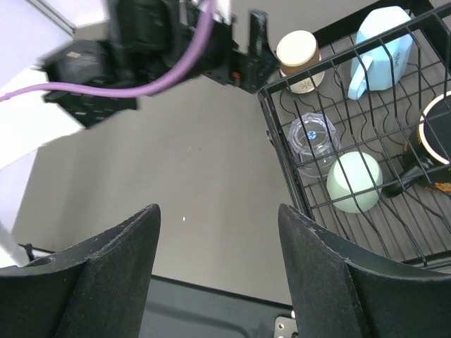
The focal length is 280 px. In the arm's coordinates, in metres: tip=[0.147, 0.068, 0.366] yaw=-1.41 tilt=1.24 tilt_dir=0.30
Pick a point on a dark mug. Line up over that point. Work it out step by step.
Dark mug: at (430, 141)
Spot straight below the gripper: (300, 250)
Error right in the picture: about 0.174 m
Error up in the picture: about 0.109 m
Picture right, in the arm's axes = (cos(yaw), sin(yaw)) = (cos(-1.41), sin(-1.41)) = (0.160, -0.987)
Picture up, in the arm's axes = (-sin(yaw), cos(yaw)) = (0.987, 0.160)
Move = error right * picture right + error up * picture up = 0.174 * (0.160, -0.987) + 0.109 * (0.987, 0.160) = (0.135, -0.154) m
Goal = tip + move = (0.147, 0.068) + (0.135, -0.154) = (0.282, -0.086) m
Distance to move = sqrt(0.135^2 + (-0.154)^2) = 0.205 m
Lined up before moving (within 0.02 m)? 0.205 >= 0.02, so no
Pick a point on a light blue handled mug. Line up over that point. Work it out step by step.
Light blue handled mug: at (381, 20)
Spot straight below the gripper: (300, 250)
Error right in the picture: about 0.155 m
Error up in the picture: about 0.298 m
Picture right, in the arm's axes = (cos(yaw), sin(yaw)) = (cos(-1.41), sin(-1.41)) = (0.160, -0.987)
Picture up, in the arm's axes = (-sin(yaw), cos(yaw)) = (0.987, 0.160)
Move = error right * picture right + error up * picture up = 0.155 * (0.160, -0.987) + 0.298 * (0.987, 0.160) = (0.319, -0.105) m
Goal = tip + move = (0.147, 0.068) + (0.319, -0.105) = (0.466, -0.037) m
Distance to move = sqrt(0.319^2 + (-0.105)^2) = 0.336 m
Lined up before moving (within 0.02 m)? 0.336 >= 0.02, so no
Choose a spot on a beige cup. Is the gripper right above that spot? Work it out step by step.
Beige cup: at (298, 51)
Spot straight below the gripper: (300, 250)
Error right in the picture: about 0.036 m
Error up in the picture: about 0.306 m
Picture right, in the arm's axes = (cos(yaw), sin(yaw)) = (cos(-1.41), sin(-1.41)) = (0.160, -0.987)
Picture up, in the arm's axes = (-sin(yaw), cos(yaw)) = (0.987, 0.160)
Move = error right * picture right + error up * picture up = 0.036 * (0.160, -0.987) + 0.306 * (0.987, 0.160) = (0.308, 0.013) m
Goal = tip + move = (0.147, 0.068) + (0.308, 0.013) = (0.455, 0.081) m
Distance to move = sqrt(0.308^2 + 0.013^2) = 0.308 m
Lined up (within 0.02 m)? 0.308 >= 0.02, so no
